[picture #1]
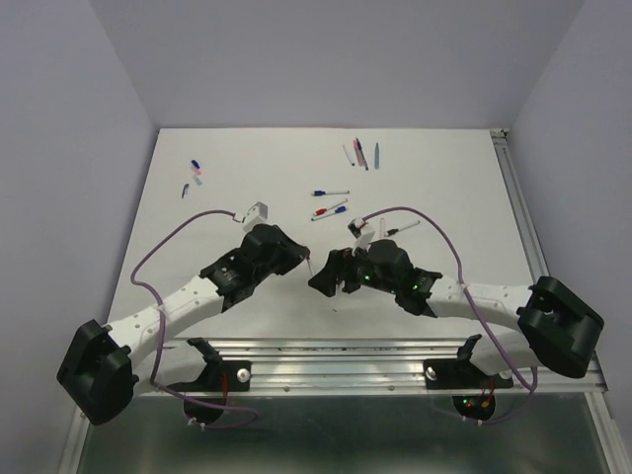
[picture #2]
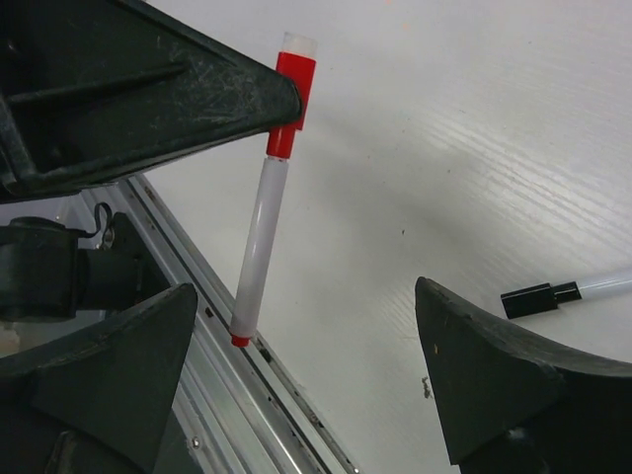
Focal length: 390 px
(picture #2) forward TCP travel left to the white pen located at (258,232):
1.0 cm.
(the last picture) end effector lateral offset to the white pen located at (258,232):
Left: 1.5 cm.
